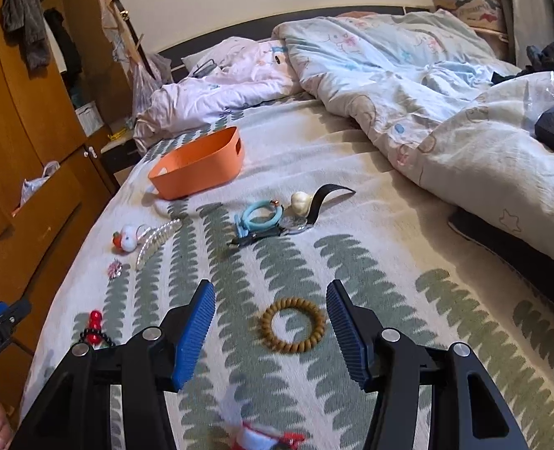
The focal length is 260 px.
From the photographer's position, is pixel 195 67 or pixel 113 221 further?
pixel 195 67

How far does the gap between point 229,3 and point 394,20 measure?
105.0 centimetres

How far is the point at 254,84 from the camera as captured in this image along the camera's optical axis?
85.9cm

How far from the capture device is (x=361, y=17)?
108.3 centimetres

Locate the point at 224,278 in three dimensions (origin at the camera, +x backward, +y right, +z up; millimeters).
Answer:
(-285, -59, -62)

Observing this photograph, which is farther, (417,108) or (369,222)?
(417,108)

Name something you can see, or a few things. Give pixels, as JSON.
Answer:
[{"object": "wooden bead ring", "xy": [292, 329]}]

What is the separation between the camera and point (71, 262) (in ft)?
3.005

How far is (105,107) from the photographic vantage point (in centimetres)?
143.4

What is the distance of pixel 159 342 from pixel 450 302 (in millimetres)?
235

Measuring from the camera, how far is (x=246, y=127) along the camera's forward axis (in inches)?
28.31

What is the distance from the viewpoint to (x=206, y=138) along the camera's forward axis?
0.545 meters

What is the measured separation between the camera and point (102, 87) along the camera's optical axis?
4.332ft

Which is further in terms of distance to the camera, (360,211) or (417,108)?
(417,108)

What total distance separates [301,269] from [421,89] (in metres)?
0.432

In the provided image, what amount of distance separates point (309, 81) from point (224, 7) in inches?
43.43

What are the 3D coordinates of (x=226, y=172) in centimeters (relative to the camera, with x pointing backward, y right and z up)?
(-45.8, -9.2, 9.7)

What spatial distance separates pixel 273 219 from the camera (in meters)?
0.337
